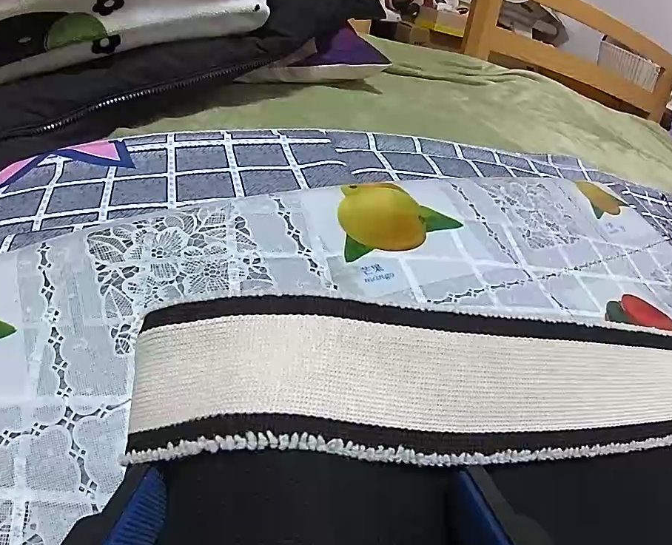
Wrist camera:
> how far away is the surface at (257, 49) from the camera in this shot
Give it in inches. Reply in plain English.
Along the camera's viewing axis, the surface at (257, 49) is 16.6 in out.
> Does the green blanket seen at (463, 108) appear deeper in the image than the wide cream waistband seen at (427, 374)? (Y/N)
Y
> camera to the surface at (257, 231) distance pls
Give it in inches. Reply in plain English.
The distance from the camera to the surface at (257, 231) is 9.3 in.
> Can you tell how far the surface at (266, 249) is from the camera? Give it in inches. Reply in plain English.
The distance between the lens and the surface at (266, 249) is 8.9 in.
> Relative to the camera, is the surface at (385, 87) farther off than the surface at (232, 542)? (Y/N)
Y
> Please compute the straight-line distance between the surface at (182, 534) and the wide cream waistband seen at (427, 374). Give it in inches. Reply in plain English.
The real-world distance between the surface at (182, 534) and the wide cream waistband seen at (427, 374) is approximately 3.1 in.
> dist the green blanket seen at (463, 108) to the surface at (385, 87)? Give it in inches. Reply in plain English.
The segment joining the green blanket seen at (463, 108) and the surface at (385, 87) has a length of 4.1 in.
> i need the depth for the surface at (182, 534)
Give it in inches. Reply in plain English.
From the lens, the surface at (182, 534) is about 3.4 in away.
